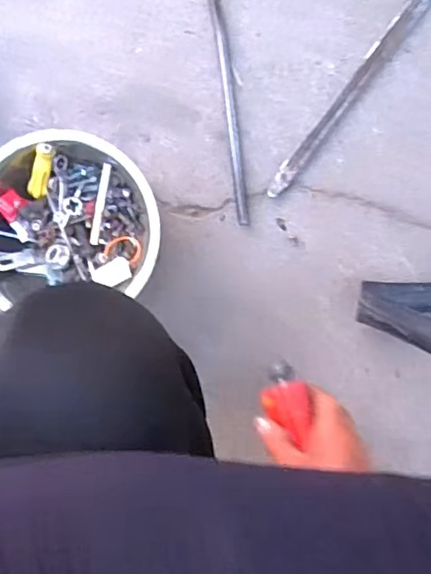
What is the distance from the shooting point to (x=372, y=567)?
0.18m

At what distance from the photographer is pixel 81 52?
0.57m

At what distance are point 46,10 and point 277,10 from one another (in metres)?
0.25

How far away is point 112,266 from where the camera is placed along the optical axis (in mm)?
559

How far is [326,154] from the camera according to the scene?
1.874 feet

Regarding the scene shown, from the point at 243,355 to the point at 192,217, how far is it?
16.0cm

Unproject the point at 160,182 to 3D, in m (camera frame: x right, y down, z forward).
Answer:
(-0.060, -0.113, 0.581)

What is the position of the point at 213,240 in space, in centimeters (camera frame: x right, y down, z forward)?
(-0.2, -5.1, 58.8)

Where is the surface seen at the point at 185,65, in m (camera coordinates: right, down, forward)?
(-0.032, -0.237, 0.570)

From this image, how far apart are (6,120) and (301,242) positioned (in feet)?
1.14

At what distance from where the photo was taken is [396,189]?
0.57m

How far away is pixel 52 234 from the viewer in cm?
55.1

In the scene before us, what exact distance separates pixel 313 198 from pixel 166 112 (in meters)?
0.18

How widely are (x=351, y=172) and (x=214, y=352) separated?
24.3cm

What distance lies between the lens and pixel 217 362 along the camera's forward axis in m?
0.60

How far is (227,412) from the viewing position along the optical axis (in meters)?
0.59

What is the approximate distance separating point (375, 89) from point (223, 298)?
27.3 centimetres

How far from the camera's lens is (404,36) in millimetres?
553
